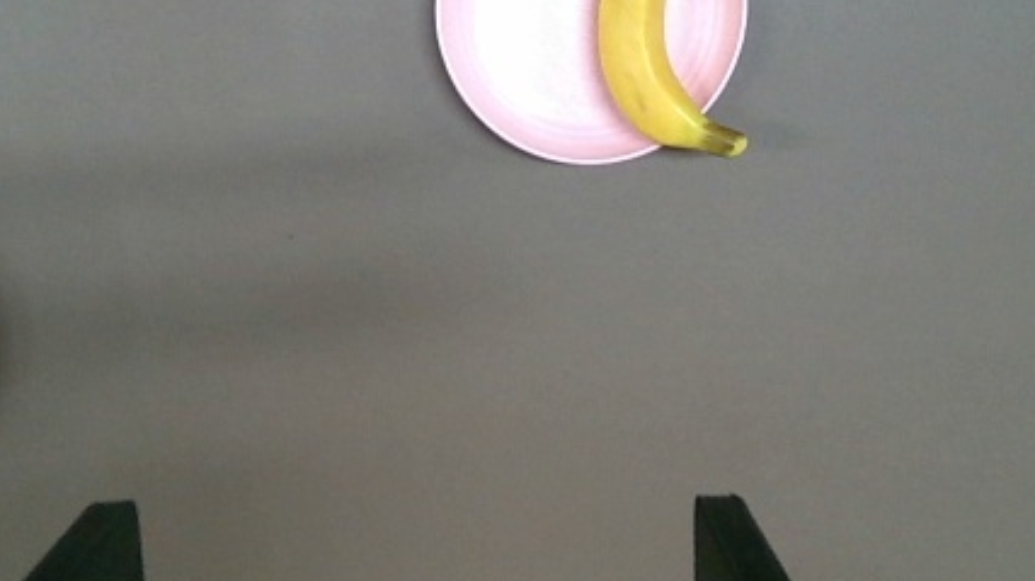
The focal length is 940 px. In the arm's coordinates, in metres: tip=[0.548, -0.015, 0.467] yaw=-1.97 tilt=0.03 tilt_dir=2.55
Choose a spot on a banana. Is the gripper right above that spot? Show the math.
Banana: pixel (650, 95)
Where the gripper would land: (462, 159)
Gap right in the picture ~ 0.117 m
Gap up in the picture ~ 0.045 m
Picture right, in the arm's axes = (cos(yaw), sin(yaw)) = (cos(-1.97), sin(-1.97)) = (-0.389, -0.921)
Picture up, in the arm's axes = (-sin(yaw), cos(yaw)) = (0.921, -0.389)
Move = gap right * picture right + gap up * picture up = 0.117 * (-0.389, -0.921) + 0.045 * (0.921, -0.389) = (-0.004, -0.125) m
Target = tip + move = (0.548, -0.015) + (-0.004, -0.125) = (0.544, -0.140) m
Length of the move = sqrt((-0.004)**2 + (-0.125)**2) = 0.125 m
Lined up (within 0.02 m)? 0.125 >= 0.02, so no
